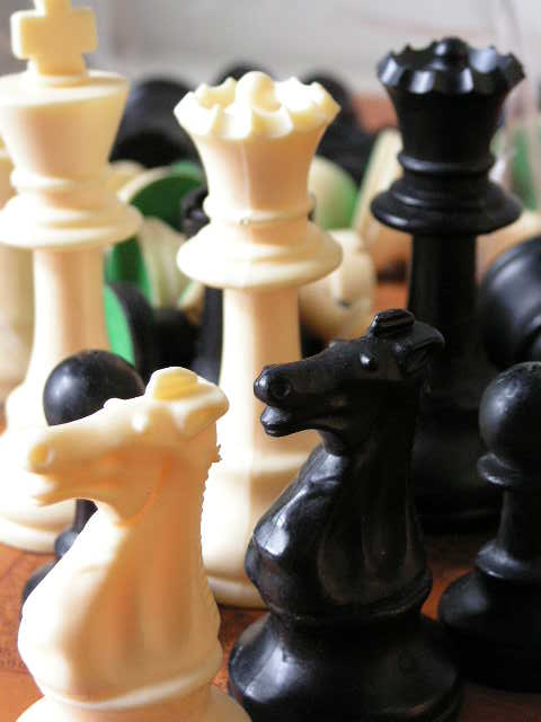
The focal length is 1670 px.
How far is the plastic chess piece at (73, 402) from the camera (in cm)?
24.8
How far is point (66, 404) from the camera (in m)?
0.235
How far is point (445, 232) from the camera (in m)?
0.265
